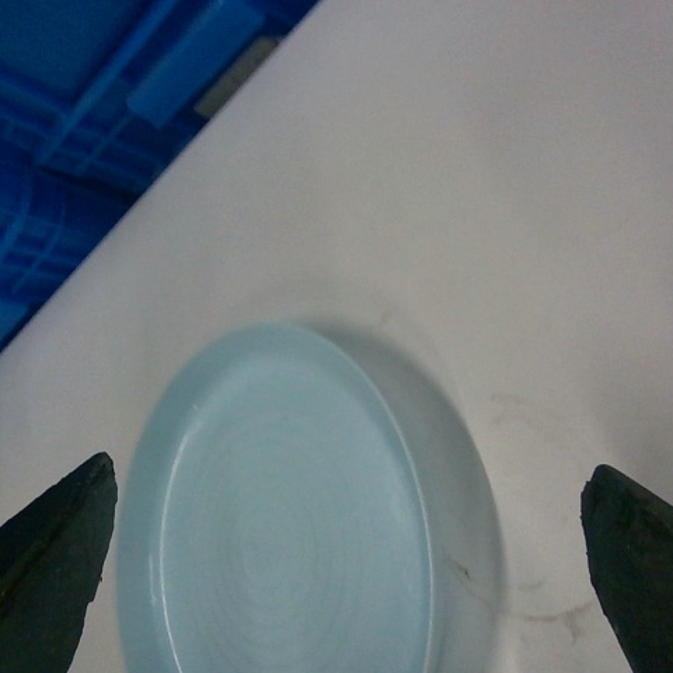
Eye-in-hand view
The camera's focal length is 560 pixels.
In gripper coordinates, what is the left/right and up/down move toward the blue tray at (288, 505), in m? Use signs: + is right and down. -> (-0.014, 0.099)
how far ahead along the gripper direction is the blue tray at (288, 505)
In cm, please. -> 8.9
